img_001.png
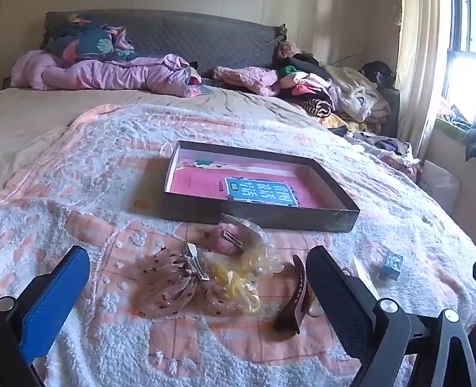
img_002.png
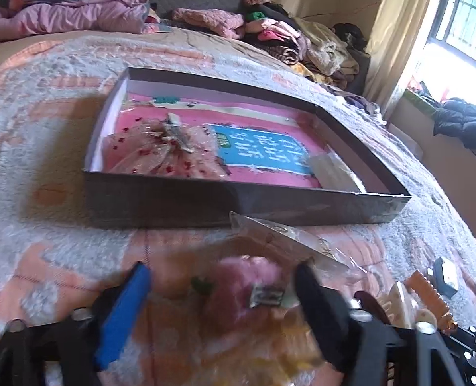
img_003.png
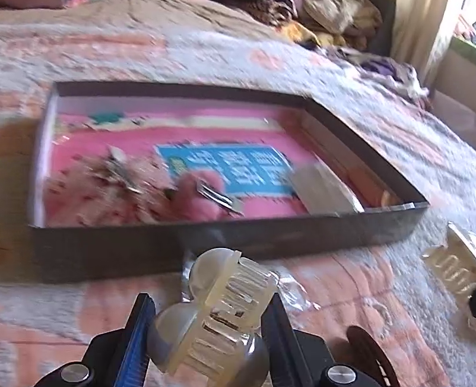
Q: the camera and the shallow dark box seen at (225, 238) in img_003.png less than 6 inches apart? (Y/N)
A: N.
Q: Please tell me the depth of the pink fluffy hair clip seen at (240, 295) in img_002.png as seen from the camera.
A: 3.7 inches.
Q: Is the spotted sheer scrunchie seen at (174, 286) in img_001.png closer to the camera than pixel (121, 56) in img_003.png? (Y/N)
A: Y.
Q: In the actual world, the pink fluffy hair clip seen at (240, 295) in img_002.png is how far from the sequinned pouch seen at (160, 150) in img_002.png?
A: 4.2 inches.
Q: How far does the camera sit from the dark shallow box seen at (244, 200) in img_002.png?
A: 5.7 inches.
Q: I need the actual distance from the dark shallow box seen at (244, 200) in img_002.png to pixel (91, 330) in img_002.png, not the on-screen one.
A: 4.2 inches.
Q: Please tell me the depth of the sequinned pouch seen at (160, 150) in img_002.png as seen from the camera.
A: 6.1 inches.
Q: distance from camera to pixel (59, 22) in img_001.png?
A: 57.3 inches.
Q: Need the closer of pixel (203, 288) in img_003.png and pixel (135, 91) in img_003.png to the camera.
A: Pixel (203, 288) in img_003.png.
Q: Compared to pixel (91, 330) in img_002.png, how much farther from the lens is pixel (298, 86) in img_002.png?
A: 24.2 inches.
